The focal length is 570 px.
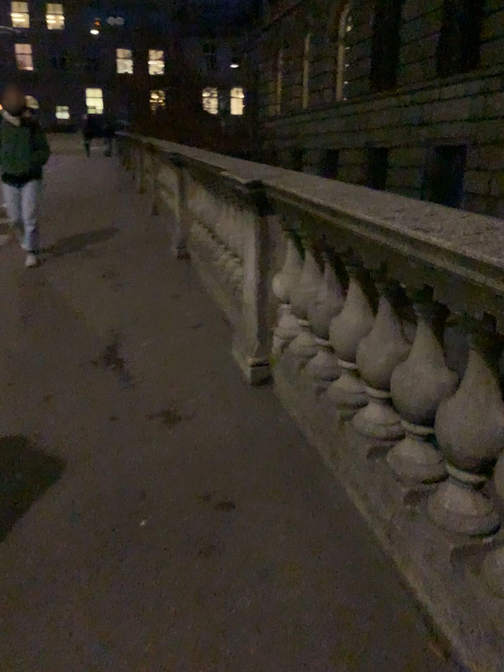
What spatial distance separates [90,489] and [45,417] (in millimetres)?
694

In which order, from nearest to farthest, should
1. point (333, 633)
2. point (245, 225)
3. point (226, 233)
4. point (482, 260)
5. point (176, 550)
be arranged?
point (482, 260) < point (333, 633) < point (176, 550) < point (245, 225) < point (226, 233)

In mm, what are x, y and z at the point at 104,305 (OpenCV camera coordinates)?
(-1118, -231, 4326)

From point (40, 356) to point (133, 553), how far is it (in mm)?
1895

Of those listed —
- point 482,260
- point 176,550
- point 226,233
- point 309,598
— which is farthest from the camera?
point 226,233

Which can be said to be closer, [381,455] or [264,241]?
[381,455]

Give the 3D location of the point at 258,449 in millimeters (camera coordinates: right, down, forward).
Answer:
(30, 484, 2446)

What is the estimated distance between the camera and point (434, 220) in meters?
1.41

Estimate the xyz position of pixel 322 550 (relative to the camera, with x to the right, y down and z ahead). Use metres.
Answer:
(0.23, 0.69, 1.85)

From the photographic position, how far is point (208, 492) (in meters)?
2.17

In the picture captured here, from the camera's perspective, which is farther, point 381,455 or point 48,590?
point 381,455

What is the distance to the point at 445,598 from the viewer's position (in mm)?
1495

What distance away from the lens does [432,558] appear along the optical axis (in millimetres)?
1567

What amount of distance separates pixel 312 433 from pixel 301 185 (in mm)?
1014

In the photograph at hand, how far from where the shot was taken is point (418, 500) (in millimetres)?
1698

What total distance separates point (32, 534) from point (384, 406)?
50.0 inches

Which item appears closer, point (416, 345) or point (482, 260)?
point (482, 260)

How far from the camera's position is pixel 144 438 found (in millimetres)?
2539

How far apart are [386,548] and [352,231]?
100 centimetres

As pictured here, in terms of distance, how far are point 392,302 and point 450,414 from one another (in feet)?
1.58

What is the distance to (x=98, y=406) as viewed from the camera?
2828 millimetres

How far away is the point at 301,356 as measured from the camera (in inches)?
104

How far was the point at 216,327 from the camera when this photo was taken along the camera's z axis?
12.6 feet
